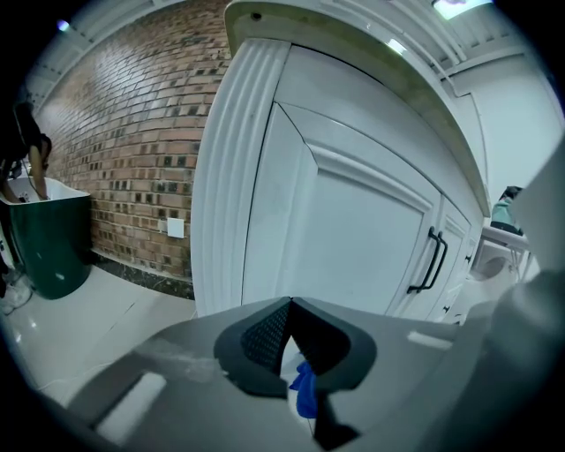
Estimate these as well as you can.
Between the spot at pixel (x=164, y=259) and the spot at pixel (x=274, y=166), the more distant from the lens is the spot at pixel (x=164, y=259).
Between the spot at pixel (x=304, y=121) and the spot at pixel (x=172, y=193), the more distant from the lens is the spot at pixel (x=172, y=193).
Between the spot at pixel (x=262, y=310) and the spot at pixel (x=403, y=241), the more distant from the lens is the spot at pixel (x=403, y=241).
The spot at pixel (x=246, y=116) has a depth from the camera of 3 inches.
The vector from the spot at pixel (x=274, y=166) to the spot at pixel (x=304, y=121) has a length of 2 inches.
